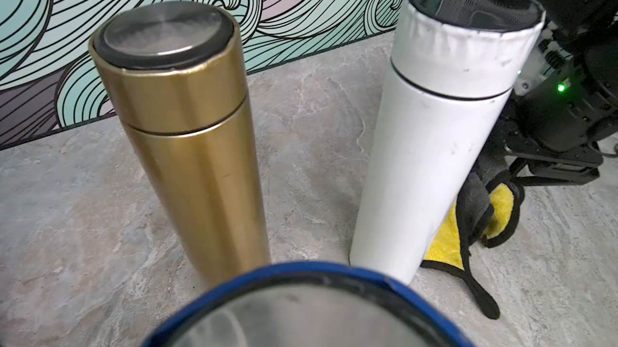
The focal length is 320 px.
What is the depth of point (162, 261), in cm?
32.2
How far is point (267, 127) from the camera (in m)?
0.450
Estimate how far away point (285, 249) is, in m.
0.332
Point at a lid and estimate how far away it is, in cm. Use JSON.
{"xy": [171, 33], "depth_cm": 13.4}
